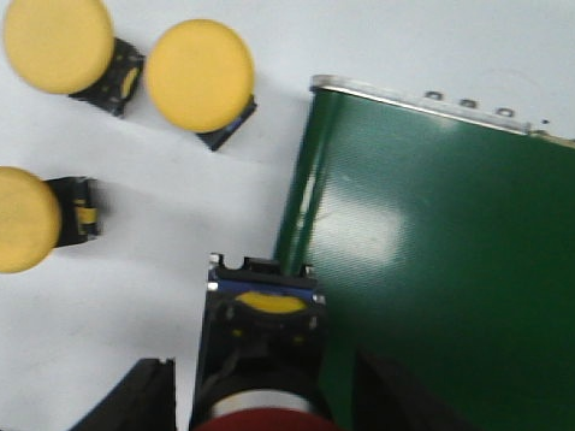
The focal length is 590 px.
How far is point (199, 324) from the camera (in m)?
0.293
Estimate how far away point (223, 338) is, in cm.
12.9
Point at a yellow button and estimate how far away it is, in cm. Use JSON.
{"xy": [197, 71], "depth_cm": 20.6}
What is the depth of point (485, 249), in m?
0.223
